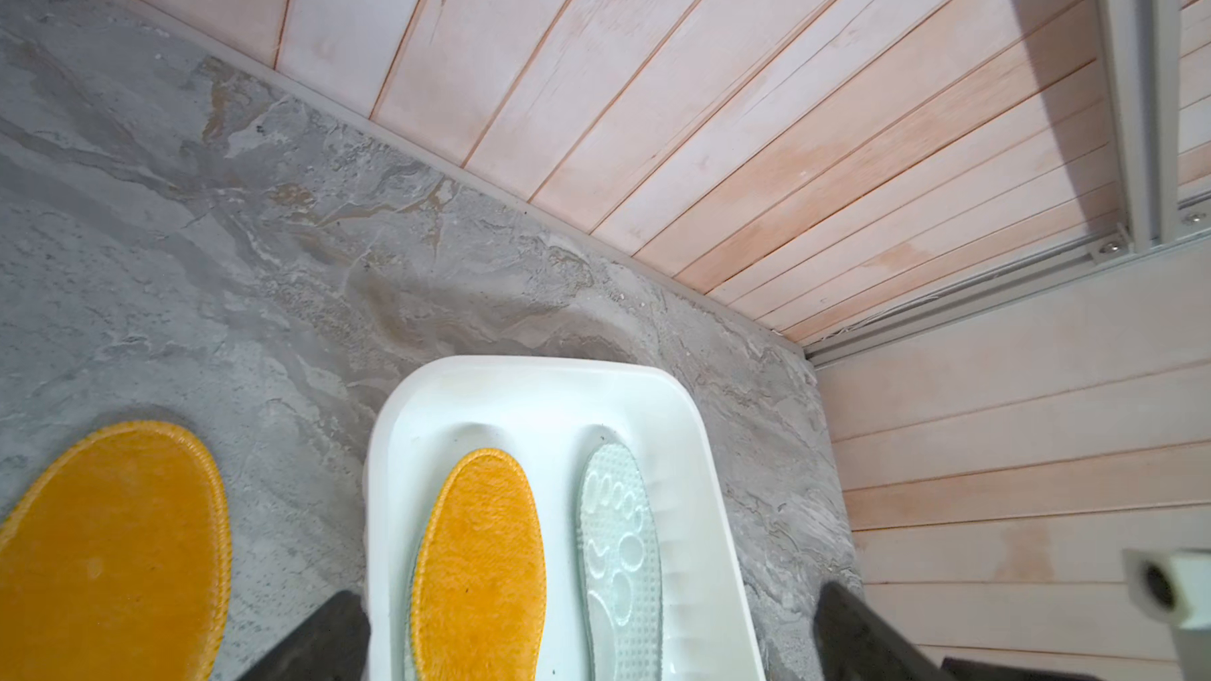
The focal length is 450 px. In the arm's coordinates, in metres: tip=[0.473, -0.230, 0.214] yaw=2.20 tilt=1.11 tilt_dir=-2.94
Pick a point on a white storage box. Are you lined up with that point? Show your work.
White storage box: pixel (516, 374)
Spot straight below the gripper: (348, 606)
Error right in the image: about 0.050 m
Error up in the image: about 0.111 m
Image right, in the arm's axes = (cos(yaw), sin(yaw)) = (cos(2.20), sin(2.20)) = (-0.589, 0.808)
Image up, in the arm's axes = (-sin(yaw), cos(yaw)) = (-0.808, -0.589)
Move = error right * image right + error up * image up = 0.050 * (-0.589, 0.808) + 0.111 * (-0.808, -0.589) = (-0.119, -0.025) m
Goal = tip + move = (0.473, -0.230) + (-0.119, -0.025) = (0.354, -0.255) m
Distance to move = sqrt((-0.119)^2 + (-0.025)^2) = 0.122 m
Lined up (within 0.02 m)? 0.122 >= 0.02, so no
